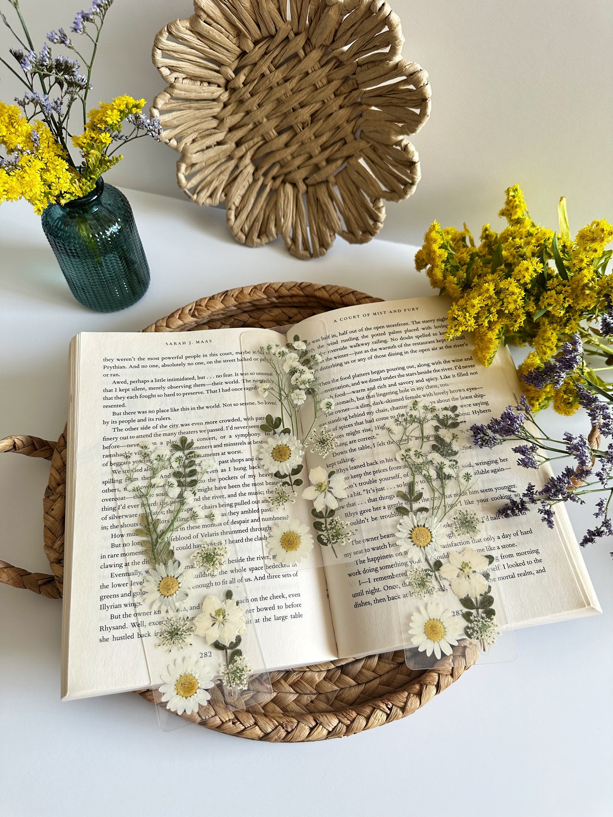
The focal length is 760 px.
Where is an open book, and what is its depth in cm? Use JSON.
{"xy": [368, 464], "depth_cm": 43.1}
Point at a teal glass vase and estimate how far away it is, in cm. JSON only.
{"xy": [98, 248], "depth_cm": 46.5}
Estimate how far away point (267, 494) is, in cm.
42.7
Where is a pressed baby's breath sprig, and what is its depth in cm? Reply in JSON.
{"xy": [165, 492], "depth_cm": 42.1}
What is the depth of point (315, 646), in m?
0.403
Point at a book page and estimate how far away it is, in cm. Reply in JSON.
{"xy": [96, 535], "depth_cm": 40.8}
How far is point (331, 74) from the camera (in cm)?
45.8
